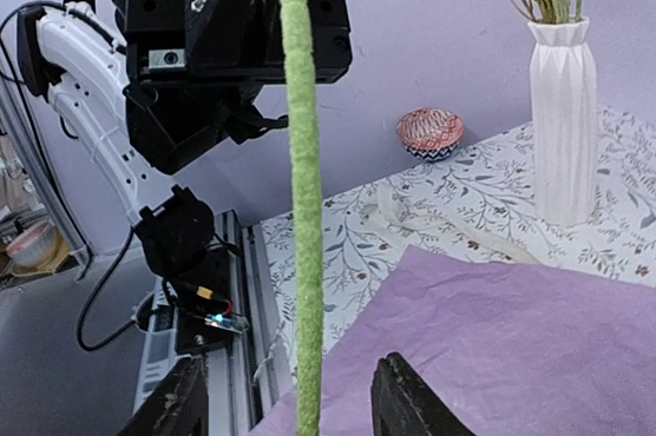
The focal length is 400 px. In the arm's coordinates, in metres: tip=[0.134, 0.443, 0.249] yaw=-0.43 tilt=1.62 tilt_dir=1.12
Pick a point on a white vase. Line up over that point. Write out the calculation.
White vase: pixel (563, 70)
Spot straight below the gripper: (289, 375)
Offset right in the picture ~ 0.283 m
Offset up in the picture ~ 0.271 m
Picture right, in the arm's axes = (cos(yaw), sin(yaw)) = (cos(-0.43), sin(-0.43)) = (0.909, -0.417)
Picture up, in the arm's axes = (-sin(yaw), cos(yaw)) = (0.417, 0.909)
Move = offset right * picture right + offset up * picture up = 0.283 * (0.909, -0.417) + 0.271 * (0.417, 0.909) = (0.370, 0.128) m
New position = tip + move = (0.134, 0.443) + (0.370, 0.128) = (0.504, 0.571) m
Distance to move = sqrt(0.370**2 + 0.128**2) = 0.392 m
Lined up already (within 0.02 m)? 0.392 >= 0.02, so no
